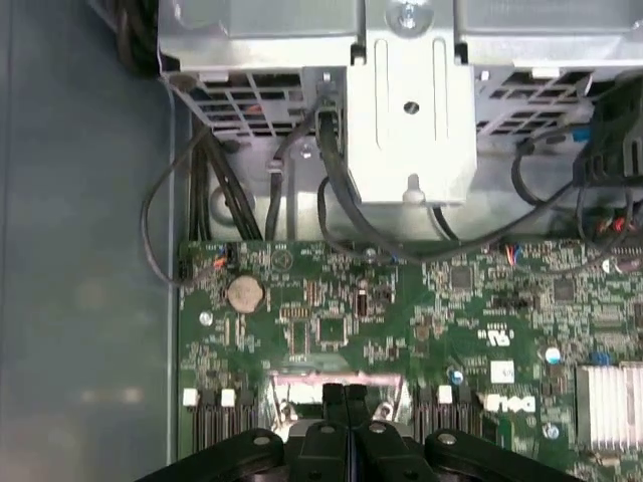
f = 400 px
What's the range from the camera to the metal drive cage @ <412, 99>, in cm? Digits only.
14.9
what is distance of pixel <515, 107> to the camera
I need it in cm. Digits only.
19.4
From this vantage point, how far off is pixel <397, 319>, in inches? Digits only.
8.9
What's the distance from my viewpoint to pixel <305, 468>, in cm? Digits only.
8.8
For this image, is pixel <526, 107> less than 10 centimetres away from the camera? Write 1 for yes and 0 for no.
0
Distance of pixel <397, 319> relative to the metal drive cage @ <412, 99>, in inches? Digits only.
4.9
